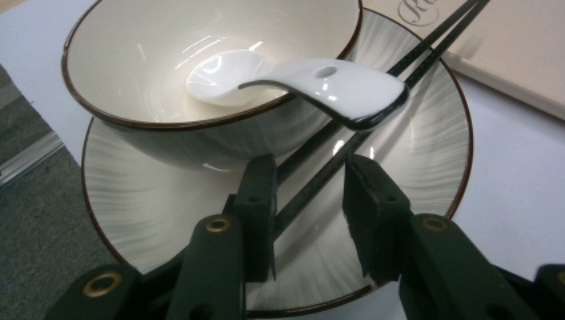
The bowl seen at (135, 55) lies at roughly 5.4 inches from the camera.
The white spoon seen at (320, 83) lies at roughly 2.9 inches from the camera.
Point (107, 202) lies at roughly 5.1 inches from the camera.
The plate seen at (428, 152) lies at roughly 5.4 inches from the camera.
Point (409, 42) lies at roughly 6.2 inches from the camera.
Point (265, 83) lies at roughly 3.7 inches from the camera.
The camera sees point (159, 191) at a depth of 5.9 inches.
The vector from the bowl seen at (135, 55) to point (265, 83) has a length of 3.3 inches.
